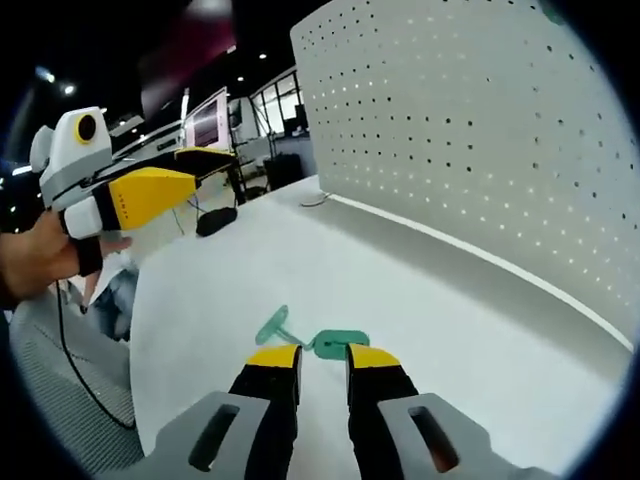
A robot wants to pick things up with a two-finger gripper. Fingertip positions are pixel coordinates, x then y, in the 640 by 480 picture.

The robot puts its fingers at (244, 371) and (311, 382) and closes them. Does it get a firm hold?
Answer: No

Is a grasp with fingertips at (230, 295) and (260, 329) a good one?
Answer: No

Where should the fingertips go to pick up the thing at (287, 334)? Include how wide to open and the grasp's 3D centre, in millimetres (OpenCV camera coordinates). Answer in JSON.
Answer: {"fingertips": [[275, 309], [277, 352]], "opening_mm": 51, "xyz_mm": [-44, 75, 181]}

